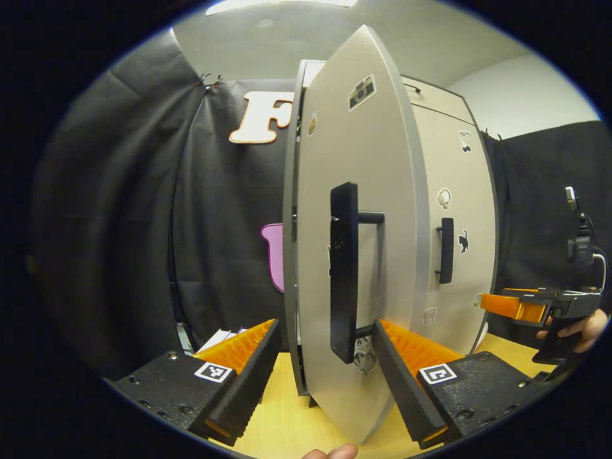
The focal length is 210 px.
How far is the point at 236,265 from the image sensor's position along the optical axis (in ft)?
2.183

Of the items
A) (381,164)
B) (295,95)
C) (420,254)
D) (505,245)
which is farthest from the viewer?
(505,245)

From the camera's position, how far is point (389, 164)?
0.144 metres

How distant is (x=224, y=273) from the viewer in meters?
0.658

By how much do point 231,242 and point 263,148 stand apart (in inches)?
15.49

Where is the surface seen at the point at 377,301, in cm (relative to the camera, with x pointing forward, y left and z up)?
(15.1, -5.7, -6.8)

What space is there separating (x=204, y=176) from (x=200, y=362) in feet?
2.352

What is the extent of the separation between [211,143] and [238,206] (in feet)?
1.039

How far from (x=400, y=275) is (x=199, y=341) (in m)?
0.795

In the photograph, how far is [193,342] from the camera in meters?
0.578

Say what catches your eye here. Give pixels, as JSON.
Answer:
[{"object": "wooden table", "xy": [279, 428]}]

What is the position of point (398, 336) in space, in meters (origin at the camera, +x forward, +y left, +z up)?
(0.107, -0.059, -0.080)

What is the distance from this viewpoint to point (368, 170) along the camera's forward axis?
170 millimetres

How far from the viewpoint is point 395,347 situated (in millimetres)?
94

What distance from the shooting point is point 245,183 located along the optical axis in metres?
0.670

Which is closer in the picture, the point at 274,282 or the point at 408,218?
the point at 408,218

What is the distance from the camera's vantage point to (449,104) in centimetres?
35.6

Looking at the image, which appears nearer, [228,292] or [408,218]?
[408,218]
